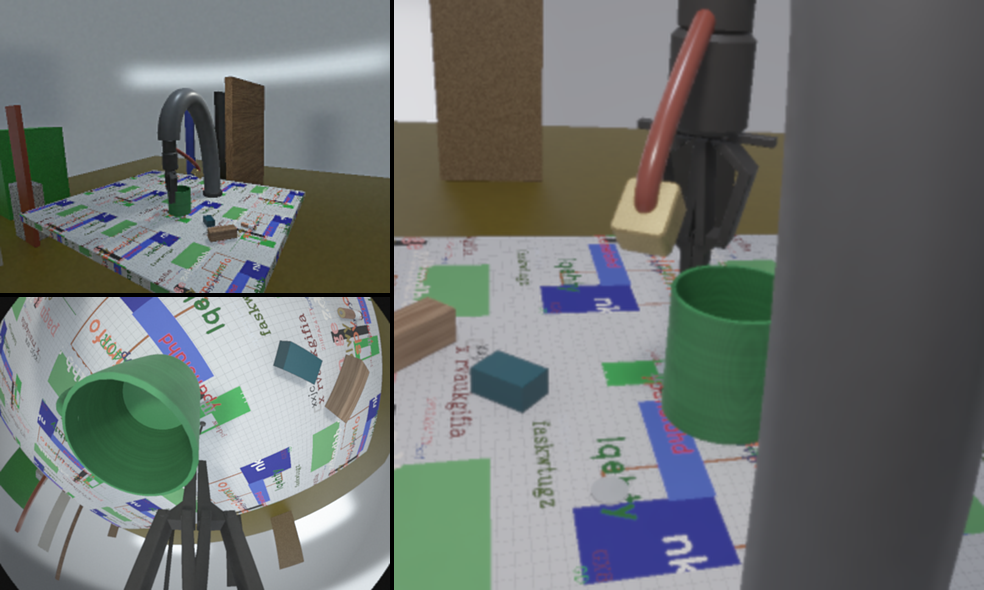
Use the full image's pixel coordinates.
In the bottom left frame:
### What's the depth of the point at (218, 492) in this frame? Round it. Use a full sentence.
The range from the camera to the point at (218, 492) is 25 cm.

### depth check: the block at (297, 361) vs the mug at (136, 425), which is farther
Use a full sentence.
Between the block at (297, 361) and the mug at (136, 425), the greater distance from the camera belongs to the mug.

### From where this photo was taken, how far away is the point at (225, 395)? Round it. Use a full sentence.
The depth of the point at (225, 395) is 14 cm.

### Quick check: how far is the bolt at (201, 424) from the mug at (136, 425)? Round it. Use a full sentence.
The distance from the bolt at (201, 424) to the mug at (136, 425) is 8 cm.

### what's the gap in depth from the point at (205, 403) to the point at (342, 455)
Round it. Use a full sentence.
The point at (342, 455) sits deeper in the scene than the point at (205, 403), by 4 cm.

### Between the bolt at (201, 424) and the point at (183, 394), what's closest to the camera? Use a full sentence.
Of the bolt at (201, 424) and the point at (183, 394), the camera is closer to the point at (183, 394).

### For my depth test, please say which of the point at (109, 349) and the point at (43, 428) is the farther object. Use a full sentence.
From the camera's viewpoint, the farther of the point at (109, 349) and the point at (43, 428) is the point at (43, 428).

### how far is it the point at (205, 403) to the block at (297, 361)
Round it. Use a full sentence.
The distance separating the point at (205, 403) and the block at (297, 361) is roughly 11 cm.

